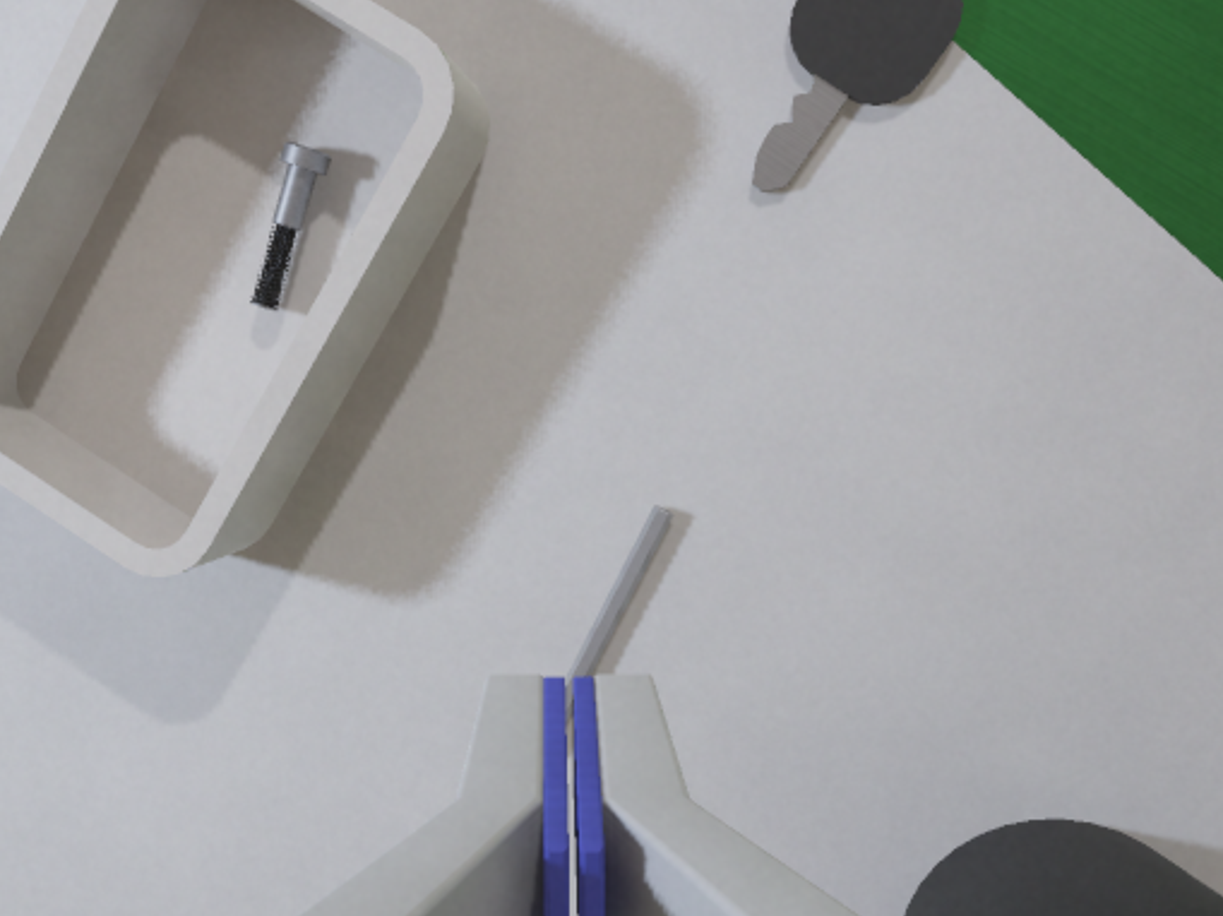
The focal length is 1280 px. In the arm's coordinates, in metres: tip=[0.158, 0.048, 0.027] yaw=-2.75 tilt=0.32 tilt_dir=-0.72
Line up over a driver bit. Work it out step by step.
Driver bit: at (618, 599)
Where the gripper would land: (640, 585)
Offset right in the image ≈ -0.004 m
Offset up in the image ≈ -0.002 m
Image right, in the arm's axes = (cos(yaw), sin(yaw)) = (cos(-2.75), sin(-2.75)) = (-0.924, -0.382)
Image up, in the arm's axes = (-sin(yaw), cos(yaw)) = (0.382, -0.924)
Move = offset right × image right + offset up × image up = -0.004 × (-0.924, -0.382) + (-0.002) × (0.382, -0.924) = (0.003, 0.003) m
Goal = tip + move = (0.158, 0.048) + (0.003, 0.003) = (0.161, 0.051) m
Length of the move = √(0.003² + 0.003²) = 0.004 m
Lined up to begin with (within 0.02 m)? 0.004 < 0.02, so yes
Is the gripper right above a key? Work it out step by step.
Key: at (861, 39)
Where the gripper would land: (640, 585)
Offset right in the image ≈ 0.041 m
Offset up in the image ≈ 0.101 m
Image right, in the arm's axes = (cos(yaw), sin(yaw)) = (cos(-2.75), sin(-2.75)) = (-0.924, -0.382)
Image up, in the arm's axes = (-sin(yaw), cos(yaw)) = (0.382, -0.924)
Move = offset right × image right + offset up × image up = 0.041 × (-0.924, -0.382) + 0.101 × (0.382, -0.924) = (0.001, -0.109) m
Goal = tip + move = (0.158, 0.048) + (0.001, -0.109) = (0.159, -0.061) m
Length of the move = √(0.001² + (-0.109)²) = 0.109 m
Lined up (within 0.02 m)? 0.109 ≥ 0.02, so no
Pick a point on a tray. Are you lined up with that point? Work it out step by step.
Tray: at (166, 236)
Where the gripper would land: (640, 585)
Offset right in the image ≈ -0.095 m
Offset up in the image ≈ 0.072 m
Image right, in the arm's axes = (cos(yaw), sin(yaw)) = (cos(-2.75), sin(-2.75)) = (-0.924, -0.382)
Image up, in the arm's axes = (-sin(yaw), cos(yaw)) = (0.382, -0.924)
Move = offset right × image right + offset up × image up = -0.095 × (-0.924, -0.382) + 0.072 × (0.382, -0.924) = (0.115, -0.030) m
Goal = tip + move = (0.158, 0.048) + (0.115, -0.030) = (0.273, 0.018) m
Length of the move = √(0.115² + (-0.030)²) = 0.119 m
Lined up (within 0.02 m)? 0.119 ≥ 0.02, so no
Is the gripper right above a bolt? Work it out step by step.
Bolt: at (289, 219)
Where the gripper would land: (640, 585)
Offset right in the image ≈ -0.066 m
Offset up in the image ≈ 0.073 m
Image right, in the arm's axes = (cos(yaw), sin(yaw)) = (cos(-2.75), sin(-2.75)) = (-0.924, -0.382)
Image up, in the arm's axes = (-sin(yaw), cos(yaw)) = (0.382, -0.924)
Move = offset right × image right + offset up × image up = -0.066 × (-0.924, -0.382) + 0.073 × (0.382, -0.924) = (0.089, -0.042) m
Goal = tip + move = (0.158, 0.048) + (0.089, -0.042) = (0.247, 0.006) m
Length of the move = √(0.089² + (-0.042)²) = 0.098 m
Lined up (within 0.02 m)? 0.098 ≥ 0.02, so no
